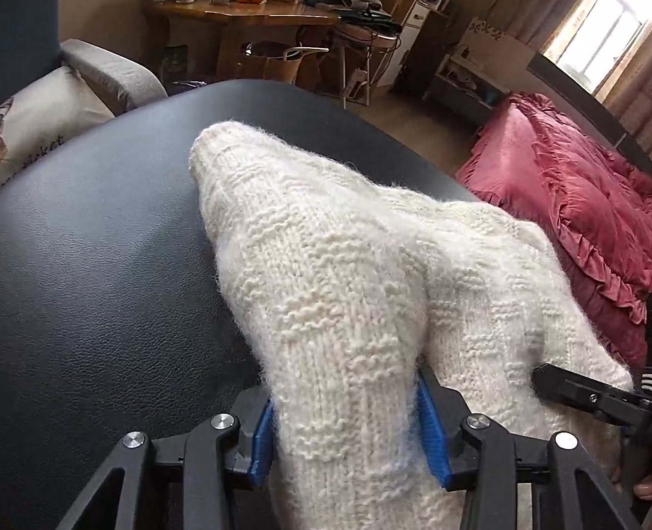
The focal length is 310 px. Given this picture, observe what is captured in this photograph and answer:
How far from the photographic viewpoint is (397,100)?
190.2 cm

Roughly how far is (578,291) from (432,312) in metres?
0.753

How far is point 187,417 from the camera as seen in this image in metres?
0.136

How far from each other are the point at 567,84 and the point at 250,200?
2717mm

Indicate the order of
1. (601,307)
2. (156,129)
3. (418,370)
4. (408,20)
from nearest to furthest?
1. (418,370)
2. (156,129)
3. (601,307)
4. (408,20)

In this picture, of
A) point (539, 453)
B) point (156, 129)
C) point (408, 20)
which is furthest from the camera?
point (408, 20)

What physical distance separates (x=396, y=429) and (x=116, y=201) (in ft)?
0.790

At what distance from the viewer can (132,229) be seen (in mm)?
189

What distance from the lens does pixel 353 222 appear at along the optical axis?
0.361ft

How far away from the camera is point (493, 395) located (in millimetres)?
109

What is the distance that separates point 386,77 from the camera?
1715mm

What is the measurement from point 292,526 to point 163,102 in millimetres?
406

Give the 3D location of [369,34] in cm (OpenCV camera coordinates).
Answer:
(17.0, -103.3, 109.3)

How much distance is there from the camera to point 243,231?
0.376 feet

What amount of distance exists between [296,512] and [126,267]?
0.573ft

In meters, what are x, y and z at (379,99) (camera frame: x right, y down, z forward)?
(0.335, -1.095, 1.805)

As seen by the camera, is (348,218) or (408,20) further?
(408,20)

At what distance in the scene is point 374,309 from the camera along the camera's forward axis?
92 mm

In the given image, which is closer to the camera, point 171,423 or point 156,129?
point 171,423

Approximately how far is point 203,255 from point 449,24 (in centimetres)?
258.2

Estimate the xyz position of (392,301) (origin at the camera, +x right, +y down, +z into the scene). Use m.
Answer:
(0.021, 0.012, 0.098)

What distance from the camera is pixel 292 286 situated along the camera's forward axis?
9.6cm

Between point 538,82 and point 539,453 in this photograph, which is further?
point 538,82
